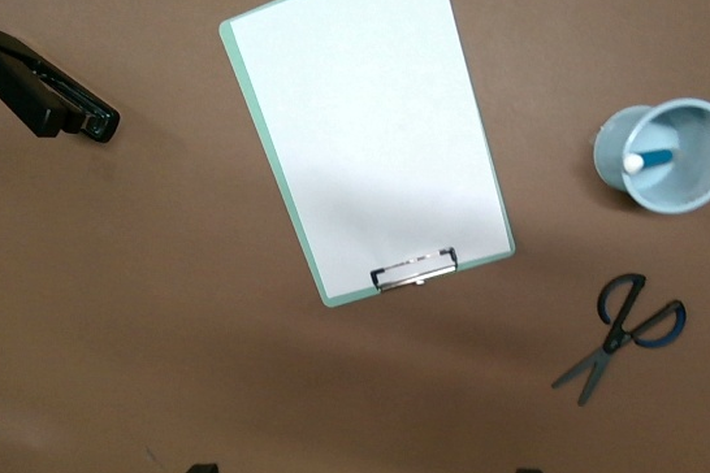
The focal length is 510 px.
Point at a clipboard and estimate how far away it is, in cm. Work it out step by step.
Position in the image: (351, 70)
Endpoints: (271, 163), (475, 100)
Size in the image = √((475 - 271)² + (163 - 100)²) = 214 px
Physical size ≈ 22.0 cm
Depth = focal length · physical size / size in the image = 510 · 22.0 / 214 = 52.4 cm
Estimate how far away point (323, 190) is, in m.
0.54
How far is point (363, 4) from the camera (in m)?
0.48
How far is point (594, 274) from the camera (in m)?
0.54
